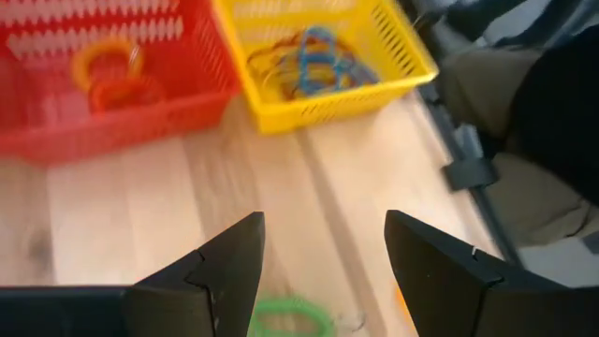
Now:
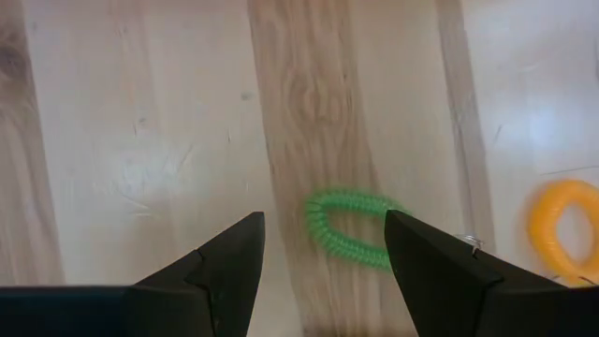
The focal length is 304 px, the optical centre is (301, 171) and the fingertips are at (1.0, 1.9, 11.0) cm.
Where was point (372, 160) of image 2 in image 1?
[286, 273]
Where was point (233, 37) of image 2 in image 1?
[186, 210]
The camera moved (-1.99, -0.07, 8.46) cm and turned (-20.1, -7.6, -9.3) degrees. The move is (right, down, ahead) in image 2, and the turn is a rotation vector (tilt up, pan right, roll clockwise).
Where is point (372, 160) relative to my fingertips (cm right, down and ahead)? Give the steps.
In image 1: (286, 273)
Lens distortion: small
Without the rotation = (286, 273) rotated by (20.1, 7.6, 9.3) degrees = (319, 163)
Shift in x = 319 − 372 = -53 px
Pixels from centre = 319 − 301 = 18 px
Depth = (focal length × move right − pixels from centre × move ahead) / shift = (304 × (-1.99) − 18 × 8.46) / (-53) = (-604.96 − 152.28) / (-53) = -757.24 / (-53) = 14.3 cm
Right of the camera = (x − centre x) × depth / focal length = (372 − 301) × 14.3 / 304 = 3.3 cm
Down from the camera = (y − centre y) × depth / focal length = (160 − 171) × 14.3 / 304 = -0.5 cm
From the fingertips = (right, down, depth) − fingertips = (3.3, -0.5, 14.3) − (1.0, 1.9, 11.0) = (2.3, -2.4, 3.3) cm
If I closed now, would that point be between the fingertips? no
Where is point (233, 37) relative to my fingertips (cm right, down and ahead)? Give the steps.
In image 1: (186, 210)
Lens distortion: small
Without the rotation = (186, 210) rotated by (20.1, 7.6, 9.3) degrees = (232, 87)
Shift in y = 87 − 37 = 50 px
Pixels from centre = 87 − 171 = -84 px
Depth = (focal length × move down − pixels from centre × move ahead) / shift = (304 × (-0.07) − (-84) × 8.46) / 50 = (-21.28 − (-710.64)) / 50 = 689.36 / 50 = 13.8 cm
Right of the camera = (x − centre x) × depth / focal length = (233 − 301) × 13.8 / 304 = -3.1 cm
Down from the camera = (y − centre y) × depth / focal length = (37 − 171) × 13.8 / 304 = -6.1 cm
From the fingertips = (right, down, depth) − fingertips = (-3.1, -6.1, 13.8) − (1.0, 1.9, 11.0) = (-4.1, -8.0, 2.8) cm
If I closed now, would that point be between the fingertips? no
